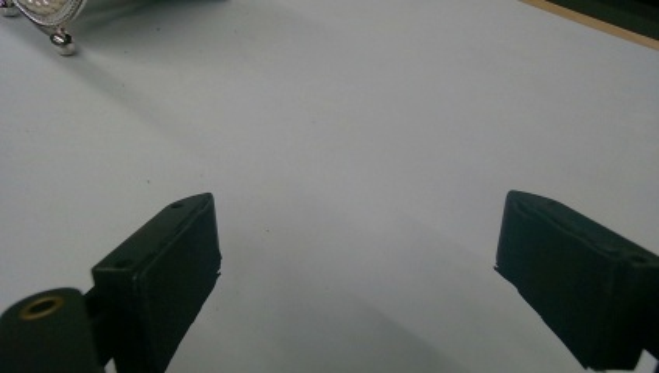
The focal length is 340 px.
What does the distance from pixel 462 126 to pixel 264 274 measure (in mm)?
146

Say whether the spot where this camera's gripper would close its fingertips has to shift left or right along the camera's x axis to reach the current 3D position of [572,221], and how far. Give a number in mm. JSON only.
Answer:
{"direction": "right", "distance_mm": 46}

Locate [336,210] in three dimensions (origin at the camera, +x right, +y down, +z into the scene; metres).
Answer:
(0.003, 0.011, 0.152)

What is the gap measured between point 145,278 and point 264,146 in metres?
0.115

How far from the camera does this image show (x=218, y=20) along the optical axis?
23.5 cm

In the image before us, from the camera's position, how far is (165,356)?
0.215 feet

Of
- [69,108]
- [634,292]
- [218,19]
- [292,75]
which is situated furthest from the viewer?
[218,19]

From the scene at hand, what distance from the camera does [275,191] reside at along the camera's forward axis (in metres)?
0.153

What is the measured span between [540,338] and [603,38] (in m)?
0.324

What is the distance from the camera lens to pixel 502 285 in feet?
0.465

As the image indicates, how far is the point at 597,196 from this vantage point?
18.4 centimetres

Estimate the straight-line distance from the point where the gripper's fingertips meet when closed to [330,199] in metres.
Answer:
0.043

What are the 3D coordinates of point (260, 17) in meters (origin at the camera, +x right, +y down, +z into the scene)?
(-0.050, -0.123, 0.246)

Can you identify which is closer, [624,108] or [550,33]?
[624,108]

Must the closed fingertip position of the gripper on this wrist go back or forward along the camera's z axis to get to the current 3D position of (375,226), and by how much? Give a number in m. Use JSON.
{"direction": "forward", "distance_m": 0.038}

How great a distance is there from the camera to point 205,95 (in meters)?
0.185

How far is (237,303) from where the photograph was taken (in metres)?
0.121

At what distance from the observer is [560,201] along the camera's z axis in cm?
17.8

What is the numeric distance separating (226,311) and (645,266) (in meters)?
0.114

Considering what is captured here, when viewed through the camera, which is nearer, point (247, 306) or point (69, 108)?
point (247, 306)

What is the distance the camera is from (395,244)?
146 millimetres

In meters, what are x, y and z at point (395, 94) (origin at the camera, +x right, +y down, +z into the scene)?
(0.042, -0.058, 0.213)

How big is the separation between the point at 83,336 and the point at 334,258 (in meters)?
0.095

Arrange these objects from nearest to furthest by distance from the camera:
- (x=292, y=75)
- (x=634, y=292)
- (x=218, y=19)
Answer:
(x=634, y=292) < (x=292, y=75) < (x=218, y=19)

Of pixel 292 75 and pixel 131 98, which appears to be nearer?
pixel 131 98

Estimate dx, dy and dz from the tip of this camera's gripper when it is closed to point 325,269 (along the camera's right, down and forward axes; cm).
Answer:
(-1.0, 2.6, 2.2)

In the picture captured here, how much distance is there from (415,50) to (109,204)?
0.219 metres
